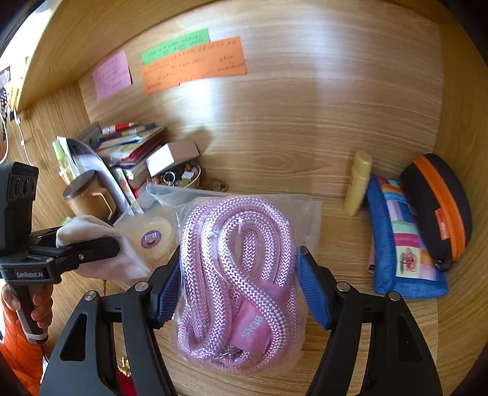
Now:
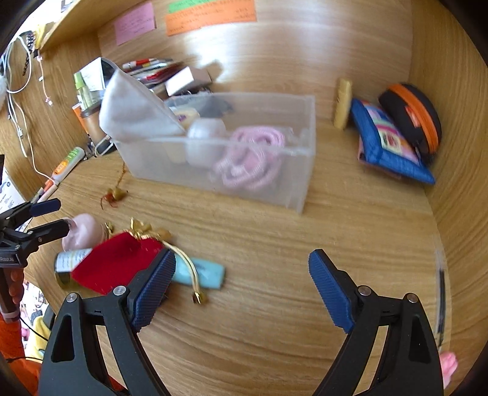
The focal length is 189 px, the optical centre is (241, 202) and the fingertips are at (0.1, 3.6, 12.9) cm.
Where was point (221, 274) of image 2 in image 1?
out of view
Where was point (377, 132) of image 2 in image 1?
[394, 252]
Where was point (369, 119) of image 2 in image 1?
[388, 222]
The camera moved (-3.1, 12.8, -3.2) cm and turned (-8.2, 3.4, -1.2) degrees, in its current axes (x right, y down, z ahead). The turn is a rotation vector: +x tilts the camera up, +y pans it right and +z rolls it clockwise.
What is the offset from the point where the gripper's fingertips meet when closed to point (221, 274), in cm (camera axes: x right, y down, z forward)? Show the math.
Same point in image 1: out of view, so can't triangulate
Depth by eye ≈ 14.5 cm
Right of the camera ≈ -1.6 cm
Down from the camera ≈ 5.8 cm
Offset = (right, down, depth) - fingertips = (-1.6, 5.8, 14.5) - (0.1, 3.6, 12.9) = (-1.7, 2.2, 1.6) cm
Between the fingers? no
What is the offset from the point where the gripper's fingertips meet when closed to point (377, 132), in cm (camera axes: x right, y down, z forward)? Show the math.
Same point in image 1: (394, 252)
Lens distortion: too large to triangulate
Depth by eye ≈ 19.1 cm
Right of the camera ≈ 18.3 cm
Down from the camera ≈ -9.3 cm
Offset = (right, down, depth) - fingertips = (18.3, -9.3, 19.1) - (0.1, 3.6, 12.9) = (18.2, -12.9, 6.2) cm
Between the fingers? no
